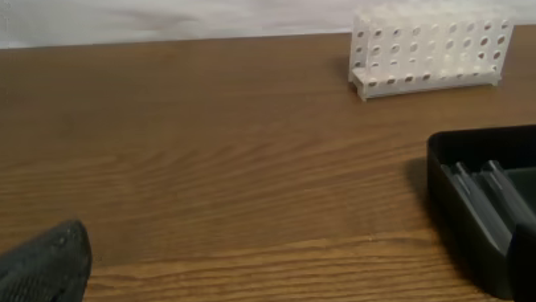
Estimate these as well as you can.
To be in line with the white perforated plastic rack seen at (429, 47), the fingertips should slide 5.4 in right.
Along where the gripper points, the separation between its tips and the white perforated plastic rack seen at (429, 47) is 14.9 in.
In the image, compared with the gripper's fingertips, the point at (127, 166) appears higher.
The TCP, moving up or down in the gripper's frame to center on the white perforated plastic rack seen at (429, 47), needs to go 3.6 in down.
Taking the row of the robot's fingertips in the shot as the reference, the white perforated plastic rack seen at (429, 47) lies above it.
